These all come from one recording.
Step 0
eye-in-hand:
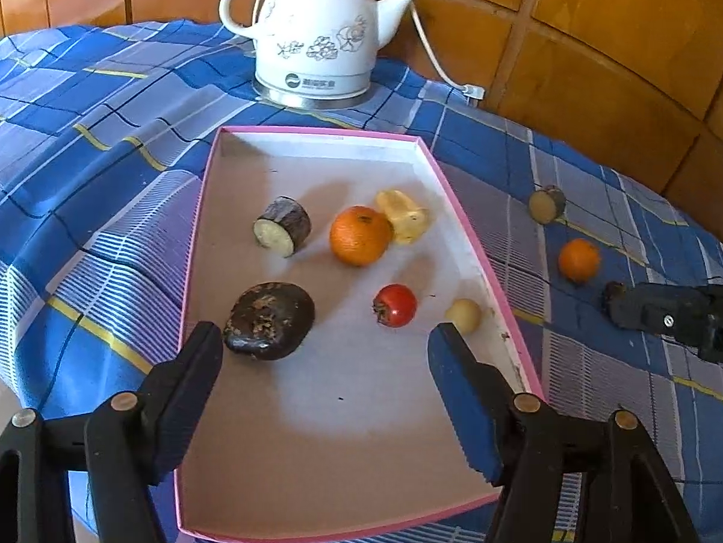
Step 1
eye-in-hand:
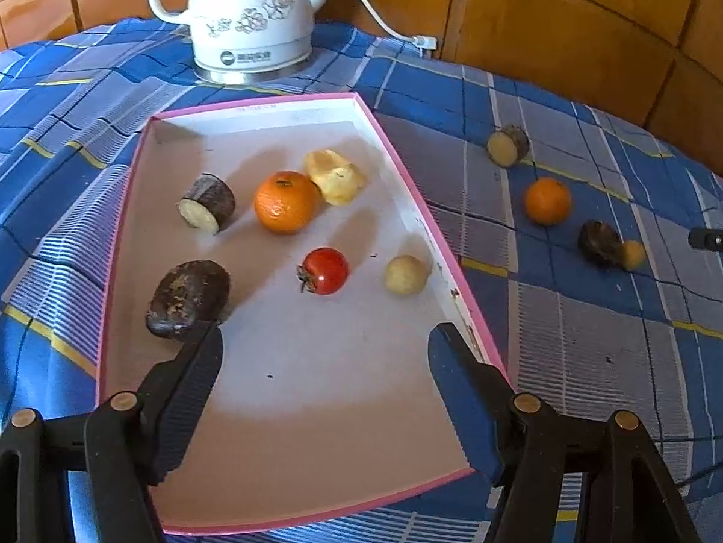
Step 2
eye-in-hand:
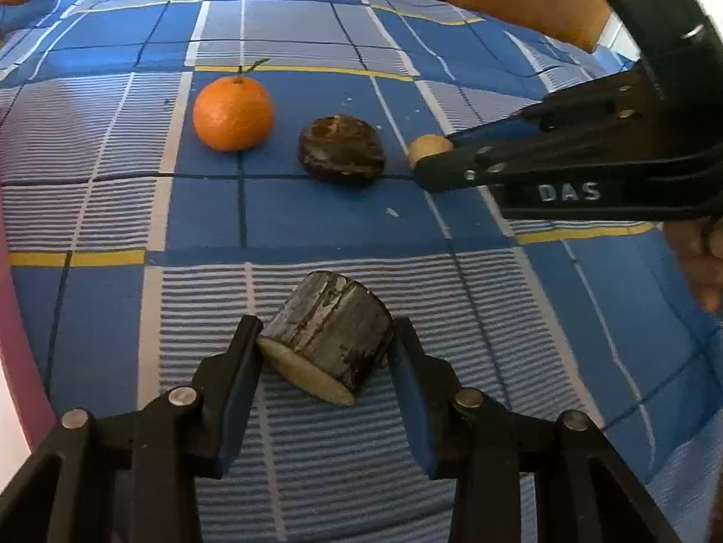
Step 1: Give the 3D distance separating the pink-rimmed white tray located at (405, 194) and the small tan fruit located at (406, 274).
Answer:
65 mm
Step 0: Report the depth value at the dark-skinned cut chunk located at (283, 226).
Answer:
233 mm
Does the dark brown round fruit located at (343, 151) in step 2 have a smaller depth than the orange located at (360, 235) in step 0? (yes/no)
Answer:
Yes
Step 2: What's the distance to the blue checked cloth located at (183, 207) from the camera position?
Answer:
159 mm
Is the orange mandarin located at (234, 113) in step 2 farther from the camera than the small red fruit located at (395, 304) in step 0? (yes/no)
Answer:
No
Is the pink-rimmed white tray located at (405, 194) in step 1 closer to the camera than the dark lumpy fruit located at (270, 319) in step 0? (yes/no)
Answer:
No
